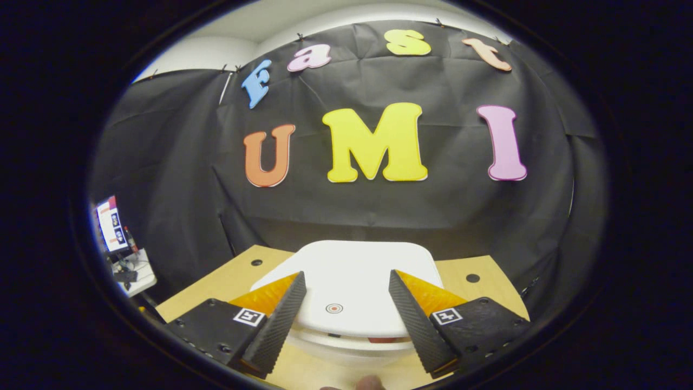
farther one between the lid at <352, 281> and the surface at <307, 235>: surface at <307, 235>
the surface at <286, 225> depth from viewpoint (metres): 0.74
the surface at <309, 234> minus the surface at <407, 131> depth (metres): 0.22
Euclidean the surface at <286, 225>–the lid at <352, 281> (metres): 0.64
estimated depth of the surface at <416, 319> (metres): 0.07
